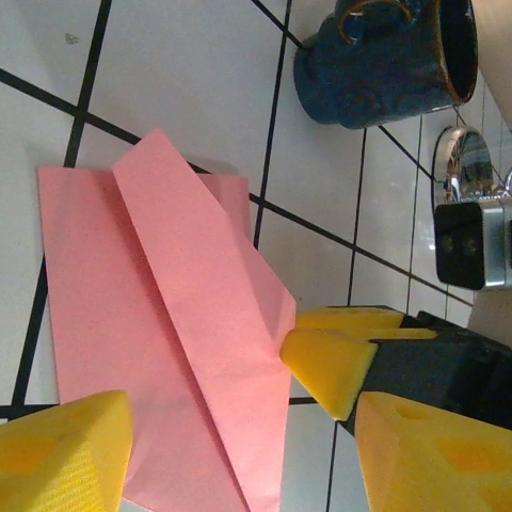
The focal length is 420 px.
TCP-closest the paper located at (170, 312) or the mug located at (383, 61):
the paper
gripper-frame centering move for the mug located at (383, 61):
0.067 m right / 0.068 m up
